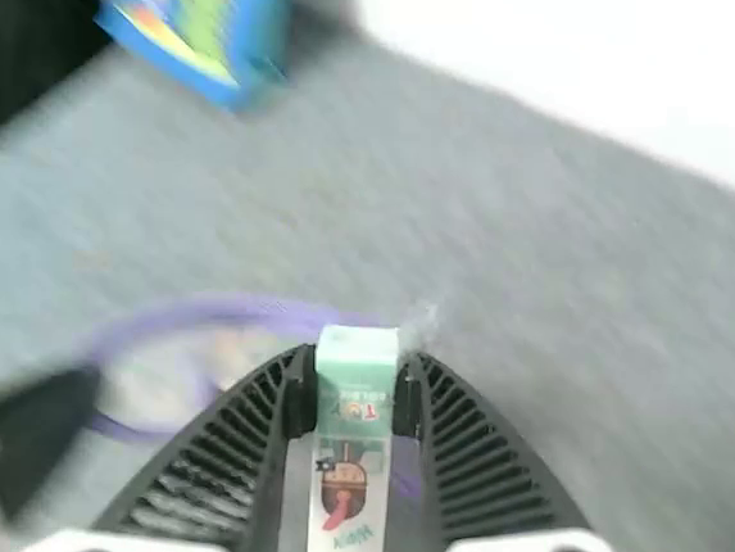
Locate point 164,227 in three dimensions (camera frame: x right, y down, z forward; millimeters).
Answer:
(-178, -42, 519)

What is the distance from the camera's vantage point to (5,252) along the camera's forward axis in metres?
0.530

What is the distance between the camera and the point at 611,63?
0.434 meters

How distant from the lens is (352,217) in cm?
49.5

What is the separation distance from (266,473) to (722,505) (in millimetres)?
346

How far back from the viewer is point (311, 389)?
124 mm

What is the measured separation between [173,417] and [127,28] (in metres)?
0.414

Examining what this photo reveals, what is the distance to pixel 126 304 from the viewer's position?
18.88 inches

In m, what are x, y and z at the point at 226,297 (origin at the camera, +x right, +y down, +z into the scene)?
(-0.113, 0.017, 0.469)

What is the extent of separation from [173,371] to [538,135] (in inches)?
14.37

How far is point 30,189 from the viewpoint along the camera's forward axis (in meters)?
0.572

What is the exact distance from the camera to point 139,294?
1.583ft

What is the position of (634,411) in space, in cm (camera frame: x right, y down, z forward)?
(17.4, 8.8, 37.2)

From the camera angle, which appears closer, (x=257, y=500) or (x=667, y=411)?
(x=257, y=500)

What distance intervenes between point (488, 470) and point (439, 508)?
0.039 feet

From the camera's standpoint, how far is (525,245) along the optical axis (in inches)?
17.87

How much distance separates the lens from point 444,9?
49.7cm

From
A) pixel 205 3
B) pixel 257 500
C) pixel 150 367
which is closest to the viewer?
pixel 257 500

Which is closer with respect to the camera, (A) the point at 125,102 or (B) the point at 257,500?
(B) the point at 257,500

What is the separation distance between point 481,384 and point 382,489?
0.881 ft

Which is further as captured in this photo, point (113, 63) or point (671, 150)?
point (113, 63)

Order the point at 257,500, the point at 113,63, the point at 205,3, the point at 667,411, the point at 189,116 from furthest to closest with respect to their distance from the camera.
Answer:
the point at 113,63 > the point at 189,116 > the point at 205,3 > the point at 667,411 > the point at 257,500
